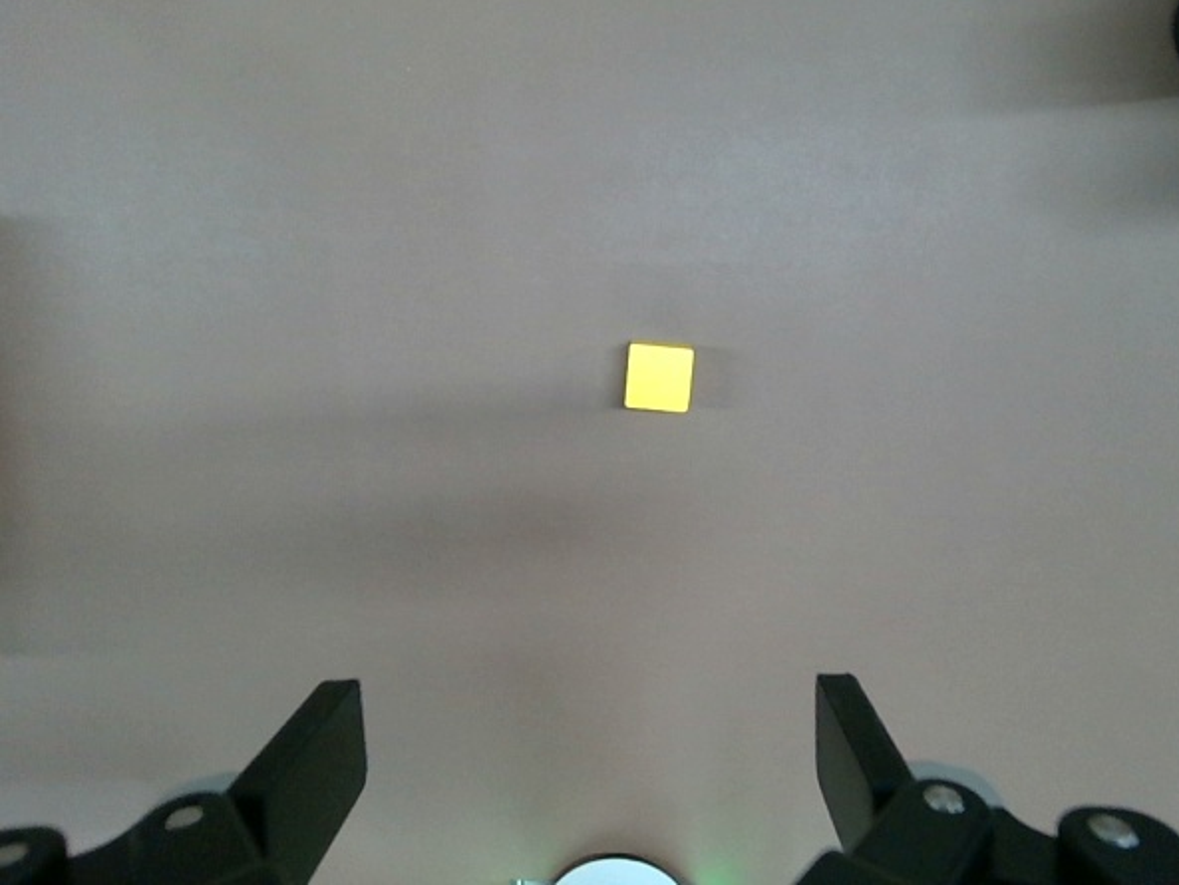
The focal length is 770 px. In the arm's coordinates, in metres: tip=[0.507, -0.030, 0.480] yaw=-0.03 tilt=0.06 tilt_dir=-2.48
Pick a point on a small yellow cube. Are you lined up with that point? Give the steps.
Small yellow cube: at (661, 368)
Going straight down, the gripper lands at: (648, 401)
Offset right in the picture ~ 0.010 m
Offset up in the picture ~ 0.024 m
Picture right, in the arm's axes = (cos(yaw), sin(yaw)) = (cos(-0.03), sin(-0.03)) = (1.000, -0.030)
Picture up, in the arm's axes = (-sin(yaw), cos(yaw)) = (0.030, 1.000)
Move = offset right * picture right + offset up * picture up = 0.010 * (1.000, -0.030) + 0.024 * (0.030, 1.000) = (0.011, 0.024) m
Goal = tip + move = (0.507, -0.030) + (0.011, 0.024) = (0.518, -0.006) m
Distance to move = sqrt(0.011**2 + 0.024**2) = 0.026 m
Lined up (within 0.02 m)? 0.026 >= 0.02, so no
